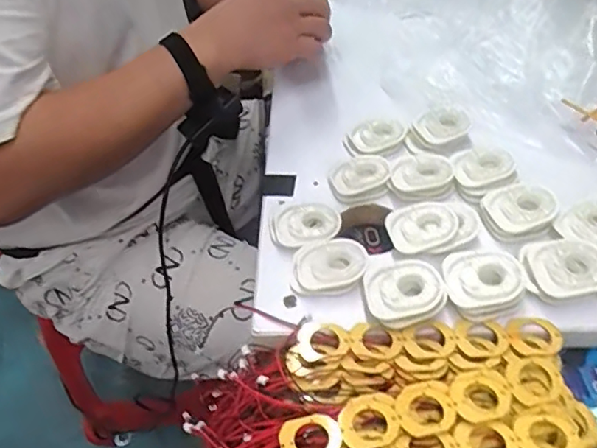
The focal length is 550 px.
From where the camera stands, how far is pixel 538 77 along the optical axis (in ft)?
1.81

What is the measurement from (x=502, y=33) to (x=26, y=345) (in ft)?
4.03

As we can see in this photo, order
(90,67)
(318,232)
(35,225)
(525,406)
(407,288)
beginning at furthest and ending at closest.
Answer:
1. (35,225)
2. (90,67)
3. (318,232)
4. (407,288)
5. (525,406)

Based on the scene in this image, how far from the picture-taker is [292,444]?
349 millimetres

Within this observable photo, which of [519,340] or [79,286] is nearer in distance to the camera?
[519,340]

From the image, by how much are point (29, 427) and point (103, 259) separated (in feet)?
2.49

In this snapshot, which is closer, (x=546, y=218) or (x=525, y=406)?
(x=525, y=406)

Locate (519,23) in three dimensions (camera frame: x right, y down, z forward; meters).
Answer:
(0.233, -0.210, 0.575)

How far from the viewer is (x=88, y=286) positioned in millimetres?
700

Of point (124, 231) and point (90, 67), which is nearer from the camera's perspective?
point (90, 67)

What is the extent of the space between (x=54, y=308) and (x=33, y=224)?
0.451 ft

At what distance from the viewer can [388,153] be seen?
559 mm

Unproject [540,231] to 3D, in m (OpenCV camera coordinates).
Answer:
(0.204, 0.006, 0.462)

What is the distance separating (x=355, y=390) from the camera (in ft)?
1.25

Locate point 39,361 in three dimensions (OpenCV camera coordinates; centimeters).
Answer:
(-60.0, 31.8, 126.8)

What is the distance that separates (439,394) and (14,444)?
121.0 cm

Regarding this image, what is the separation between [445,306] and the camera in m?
0.41

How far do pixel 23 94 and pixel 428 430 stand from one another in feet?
1.40

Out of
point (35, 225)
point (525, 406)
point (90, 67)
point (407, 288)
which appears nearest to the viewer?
point (525, 406)

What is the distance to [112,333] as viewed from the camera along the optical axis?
2.374ft

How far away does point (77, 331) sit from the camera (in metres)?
0.73

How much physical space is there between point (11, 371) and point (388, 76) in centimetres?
115.3

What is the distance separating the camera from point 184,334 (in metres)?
0.70
